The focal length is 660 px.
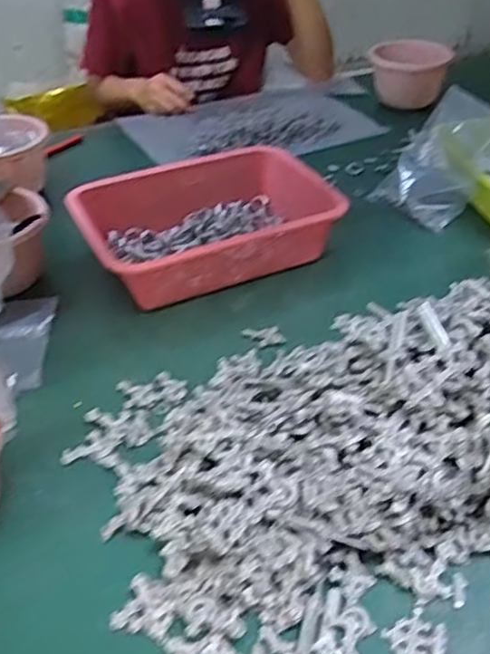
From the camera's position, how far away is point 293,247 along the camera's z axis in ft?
2.749

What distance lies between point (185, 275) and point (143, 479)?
0.305 m

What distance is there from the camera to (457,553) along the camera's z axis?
487 mm

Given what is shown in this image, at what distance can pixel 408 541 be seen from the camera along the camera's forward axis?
47.2 centimetres

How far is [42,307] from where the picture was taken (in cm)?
77.8

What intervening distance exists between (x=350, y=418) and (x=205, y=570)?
16.1 cm

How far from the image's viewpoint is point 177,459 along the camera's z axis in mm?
563

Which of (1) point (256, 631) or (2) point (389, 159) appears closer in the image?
(1) point (256, 631)

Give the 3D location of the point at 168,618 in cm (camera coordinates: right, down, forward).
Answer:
(-5.5, 21.0, 46.2)

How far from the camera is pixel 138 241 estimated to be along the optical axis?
0.884m

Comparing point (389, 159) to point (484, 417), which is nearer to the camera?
point (484, 417)

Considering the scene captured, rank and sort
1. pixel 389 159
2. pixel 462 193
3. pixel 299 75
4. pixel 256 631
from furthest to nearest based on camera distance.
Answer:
pixel 299 75 > pixel 389 159 > pixel 462 193 > pixel 256 631

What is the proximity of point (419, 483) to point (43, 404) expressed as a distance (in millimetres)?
384

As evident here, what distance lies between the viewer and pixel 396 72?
1276 mm

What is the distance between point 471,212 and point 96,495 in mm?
652

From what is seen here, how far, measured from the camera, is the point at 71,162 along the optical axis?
117.3cm

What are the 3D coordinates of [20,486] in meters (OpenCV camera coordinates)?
(-0.196, 0.141, 0.582)

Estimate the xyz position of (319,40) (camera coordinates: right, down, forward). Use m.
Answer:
(0.142, -0.534, 1.288)

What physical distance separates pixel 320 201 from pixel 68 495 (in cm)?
47.2

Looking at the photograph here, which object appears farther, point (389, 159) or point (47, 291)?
point (389, 159)

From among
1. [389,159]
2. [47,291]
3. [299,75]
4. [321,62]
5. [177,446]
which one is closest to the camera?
[177,446]

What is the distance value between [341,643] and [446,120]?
2.527 feet

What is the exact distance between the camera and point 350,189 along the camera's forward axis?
3.481ft
